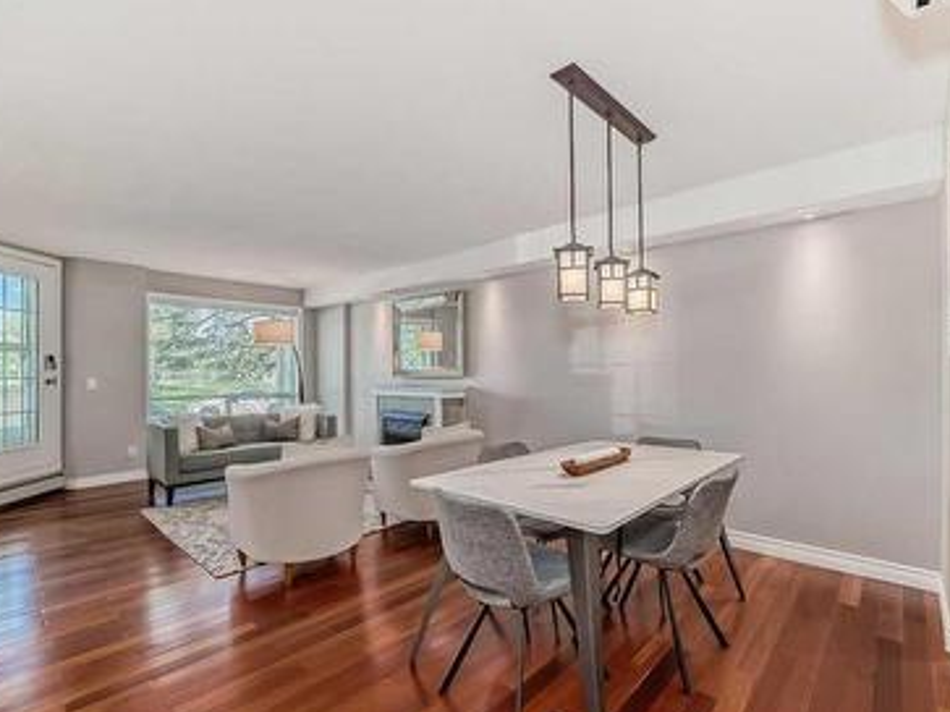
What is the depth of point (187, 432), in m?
4.746
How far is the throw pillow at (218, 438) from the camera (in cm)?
505.1
